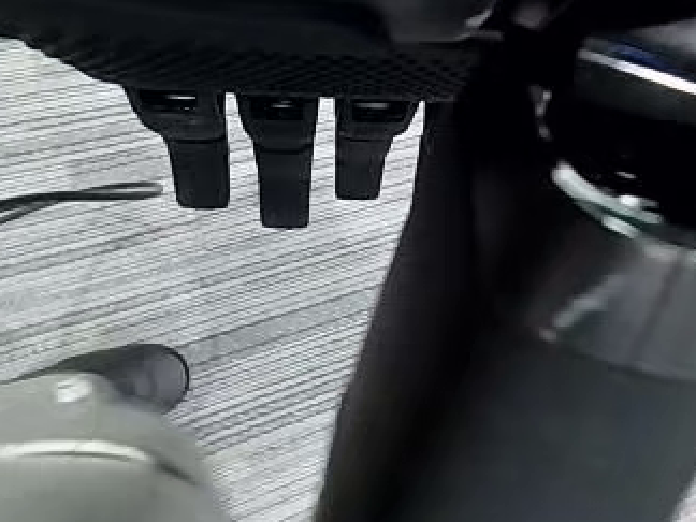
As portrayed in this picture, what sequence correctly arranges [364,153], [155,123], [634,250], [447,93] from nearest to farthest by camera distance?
[634,250], [447,93], [155,123], [364,153]

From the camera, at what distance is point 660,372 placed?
66 millimetres

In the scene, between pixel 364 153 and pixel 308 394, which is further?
pixel 308 394

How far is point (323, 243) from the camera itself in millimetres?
616

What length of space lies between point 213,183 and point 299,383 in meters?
0.47

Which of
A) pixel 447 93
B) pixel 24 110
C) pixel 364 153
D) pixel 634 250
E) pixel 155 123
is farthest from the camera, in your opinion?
pixel 24 110

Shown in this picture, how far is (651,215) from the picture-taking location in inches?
2.48

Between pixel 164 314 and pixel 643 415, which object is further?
pixel 164 314

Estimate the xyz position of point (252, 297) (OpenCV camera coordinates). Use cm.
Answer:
(-8.6, 3.2, 59.6)

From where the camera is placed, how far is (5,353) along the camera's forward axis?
1.776 feet

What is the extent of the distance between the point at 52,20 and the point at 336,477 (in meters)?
0.07

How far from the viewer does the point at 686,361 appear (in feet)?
0.21

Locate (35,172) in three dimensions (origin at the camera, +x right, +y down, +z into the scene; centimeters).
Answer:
(-26.2, -7.5, 55.0)

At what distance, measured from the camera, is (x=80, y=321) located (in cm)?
55.6

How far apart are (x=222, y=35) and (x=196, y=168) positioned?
7.9cm

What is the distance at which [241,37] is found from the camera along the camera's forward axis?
0.236ft

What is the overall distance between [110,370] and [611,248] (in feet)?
1.79

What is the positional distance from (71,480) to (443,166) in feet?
0.62

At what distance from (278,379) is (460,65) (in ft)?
1.80

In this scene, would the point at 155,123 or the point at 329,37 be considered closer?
the point at 329,37

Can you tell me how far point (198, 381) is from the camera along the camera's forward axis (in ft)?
1.91

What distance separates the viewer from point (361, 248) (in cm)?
62.5

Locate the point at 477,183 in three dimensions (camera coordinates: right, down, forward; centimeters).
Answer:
(1.4, -0.9, 7.1)
